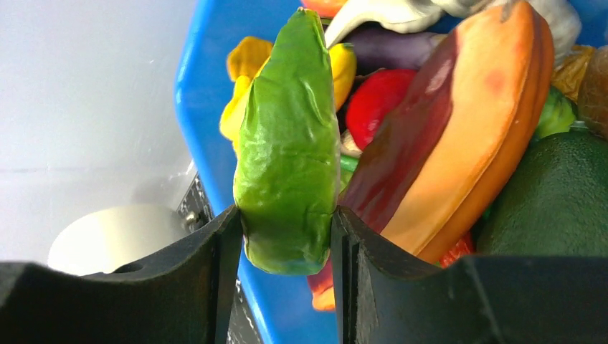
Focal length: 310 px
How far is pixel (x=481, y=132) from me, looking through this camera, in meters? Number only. 0.140
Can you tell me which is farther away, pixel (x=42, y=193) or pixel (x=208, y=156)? pixel (x=42, y=193)
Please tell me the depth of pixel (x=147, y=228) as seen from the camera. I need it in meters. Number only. 0.528
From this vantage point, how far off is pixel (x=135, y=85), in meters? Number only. 0.413
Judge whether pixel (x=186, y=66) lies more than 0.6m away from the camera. No.
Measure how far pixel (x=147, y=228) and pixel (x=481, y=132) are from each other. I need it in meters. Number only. 0.533
